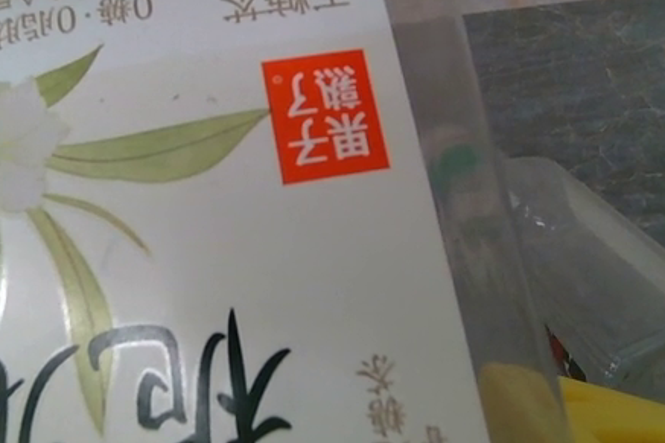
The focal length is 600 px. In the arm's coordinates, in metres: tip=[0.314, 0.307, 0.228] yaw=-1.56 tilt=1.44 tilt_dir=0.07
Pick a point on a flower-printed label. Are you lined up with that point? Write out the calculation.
Flower-printed label: pixel (168, 261)
Going straight down, the gripper lands at: (267, 387)
Offset right in the picture ≈ 0.011 m, after correcting for the viewing angle (in raw pixels, the point is left of the landing spot)
Offset up in the picture ≈ -0.016 m, after correcting for the viewing angle (in raw pixels, the point is above the landing spot)
Picture right, in the arm's axes = (cos(yaw), sin(yaw)) = (cos(-1.56), sin(-1.56)) = (0.011, -1.000)
Picture up, in the arm's axes = (-sin(yaw), cos(yaw)) = (1.000, 0.011)
Move = offset right × picture right + offset up × picture up = 0.011 × (0.011, -1.000) + (-0.016) × (1.000, 0.011) = (-0.016, -0.011) m
Goal = tip + move = (0.314, 0.307) + (-0.016, -0.011) = (0.298, 0.296) m
Length of the move = √((-0.016)² + (-0.011)²) = 0.019 m
Lined up (within 0.02 m)? 0.019 < 0.02, so yes
